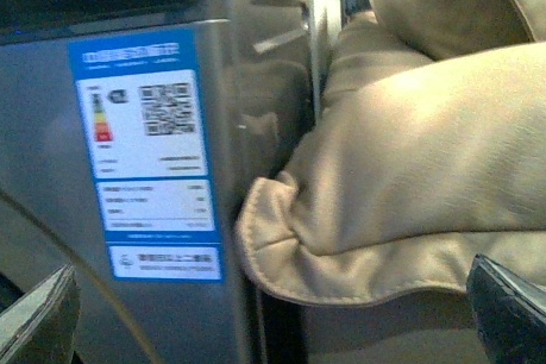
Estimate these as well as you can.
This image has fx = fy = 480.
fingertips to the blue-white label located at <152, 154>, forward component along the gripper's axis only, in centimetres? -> 13.6 centimetres
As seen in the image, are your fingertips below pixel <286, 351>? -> No
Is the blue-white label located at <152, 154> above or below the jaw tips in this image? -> Above
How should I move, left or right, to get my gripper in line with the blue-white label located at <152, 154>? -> Left
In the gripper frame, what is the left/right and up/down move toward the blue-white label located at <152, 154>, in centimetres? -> Left 4.4 centimetres and down 4.6 centimetres
